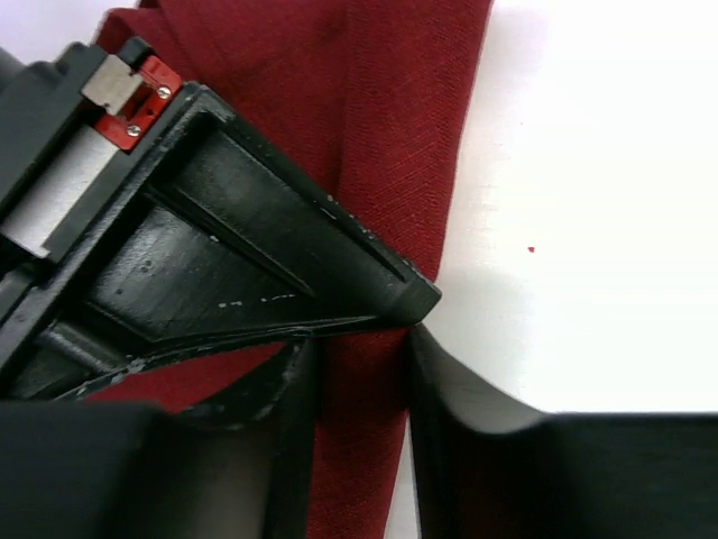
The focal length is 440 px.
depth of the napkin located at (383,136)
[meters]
About 0.128m.
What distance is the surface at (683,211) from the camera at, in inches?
It's roughly 5.0in from the lens.
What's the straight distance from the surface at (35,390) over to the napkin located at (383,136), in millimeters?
Somewhere around 107mm.
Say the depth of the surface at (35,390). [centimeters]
The depth is 9.7cm.
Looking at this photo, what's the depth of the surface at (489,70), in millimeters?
The camera is 145mm from the surface at (489,70).
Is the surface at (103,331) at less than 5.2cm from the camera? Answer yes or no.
no
